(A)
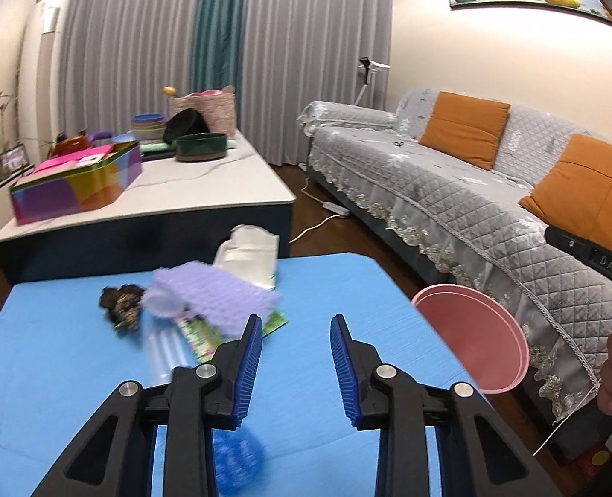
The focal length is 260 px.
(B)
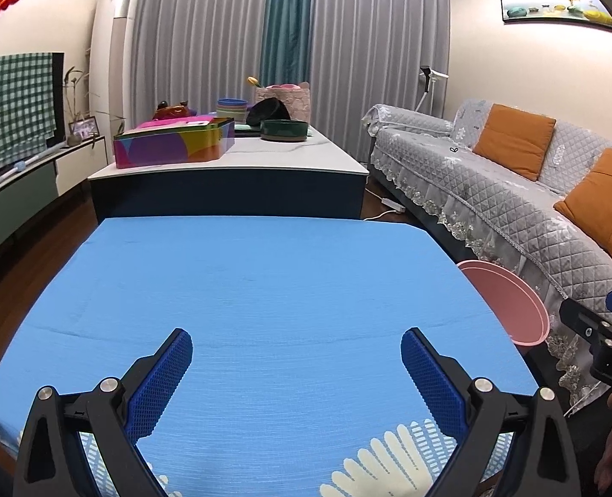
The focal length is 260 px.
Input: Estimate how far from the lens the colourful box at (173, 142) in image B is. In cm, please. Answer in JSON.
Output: {"result_cm": 43.5}
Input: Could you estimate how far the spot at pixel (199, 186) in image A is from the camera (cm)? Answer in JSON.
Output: {"result_cm": 41.1}
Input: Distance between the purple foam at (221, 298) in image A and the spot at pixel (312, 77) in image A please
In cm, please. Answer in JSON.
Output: {"result_cm": 223.3}
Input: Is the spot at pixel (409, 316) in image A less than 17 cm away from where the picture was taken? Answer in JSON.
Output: {"result": false}
